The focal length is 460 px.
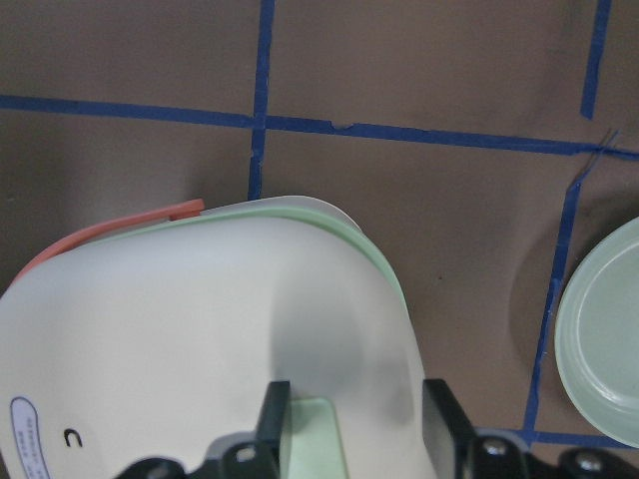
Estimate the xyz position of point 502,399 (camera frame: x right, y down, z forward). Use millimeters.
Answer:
(153, 136, 392)

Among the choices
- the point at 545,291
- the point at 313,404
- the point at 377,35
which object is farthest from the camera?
the point at 545,291

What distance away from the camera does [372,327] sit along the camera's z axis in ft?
0.597

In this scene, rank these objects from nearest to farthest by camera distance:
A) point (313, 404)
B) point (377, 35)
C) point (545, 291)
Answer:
point (313, 404) → point (377, 35) → point (545, 291)

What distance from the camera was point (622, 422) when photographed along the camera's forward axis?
1.239 feet

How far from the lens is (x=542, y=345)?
0.384 m

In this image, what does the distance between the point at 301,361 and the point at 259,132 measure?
0.228 meters

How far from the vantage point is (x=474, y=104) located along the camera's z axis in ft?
1.159

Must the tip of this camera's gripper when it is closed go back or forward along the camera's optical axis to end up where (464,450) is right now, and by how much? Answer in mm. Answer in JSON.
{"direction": "back", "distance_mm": 43}

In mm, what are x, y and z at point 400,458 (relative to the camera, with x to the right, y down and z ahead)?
(30, 84, 177)

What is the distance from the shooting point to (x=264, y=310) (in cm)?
17.3

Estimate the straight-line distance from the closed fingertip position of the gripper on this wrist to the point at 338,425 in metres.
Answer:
0.016

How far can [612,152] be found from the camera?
14.09 inches

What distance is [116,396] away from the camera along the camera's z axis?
17.8 centimetres

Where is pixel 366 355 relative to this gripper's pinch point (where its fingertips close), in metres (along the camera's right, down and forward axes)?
(0.006, -0.013, 0.018)

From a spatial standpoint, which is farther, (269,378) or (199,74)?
(199,74)

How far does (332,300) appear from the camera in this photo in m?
0.178

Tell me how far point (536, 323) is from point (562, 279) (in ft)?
0.136

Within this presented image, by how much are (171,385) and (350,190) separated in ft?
0.738

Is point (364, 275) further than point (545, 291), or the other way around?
point (545, 291)

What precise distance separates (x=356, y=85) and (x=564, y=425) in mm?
333

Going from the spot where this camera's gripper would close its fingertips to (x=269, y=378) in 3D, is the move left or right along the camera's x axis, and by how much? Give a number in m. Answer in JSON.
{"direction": "left", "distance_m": 0.032}

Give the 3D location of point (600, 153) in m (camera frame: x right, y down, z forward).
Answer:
(0.216, -0.067, 0.358)

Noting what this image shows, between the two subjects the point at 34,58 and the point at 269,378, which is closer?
the point at 269,378

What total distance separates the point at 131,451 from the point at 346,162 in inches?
9.81

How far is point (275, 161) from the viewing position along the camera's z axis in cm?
36.2

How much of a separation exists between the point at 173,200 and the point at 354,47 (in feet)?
0.598
